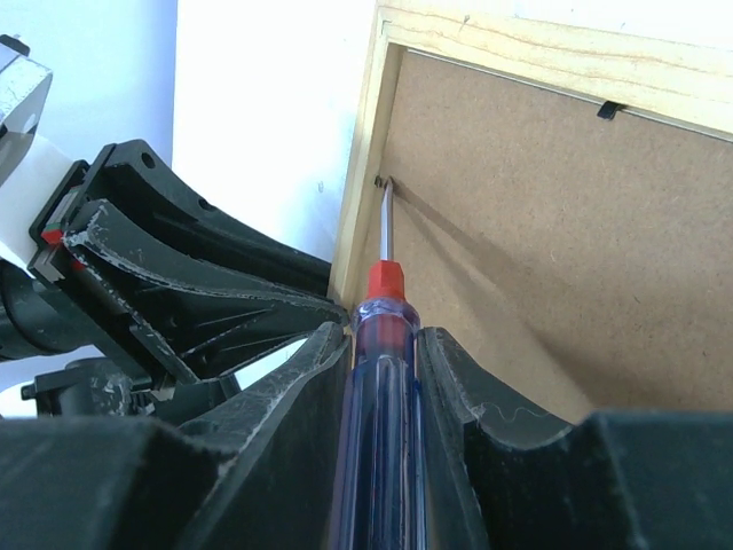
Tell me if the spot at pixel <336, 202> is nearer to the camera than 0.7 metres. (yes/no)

Yes

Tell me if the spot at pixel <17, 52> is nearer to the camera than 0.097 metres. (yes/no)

No

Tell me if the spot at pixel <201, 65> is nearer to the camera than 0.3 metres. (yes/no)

No

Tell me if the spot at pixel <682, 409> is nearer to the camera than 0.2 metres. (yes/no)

Yes

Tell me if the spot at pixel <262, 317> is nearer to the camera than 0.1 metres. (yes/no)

No

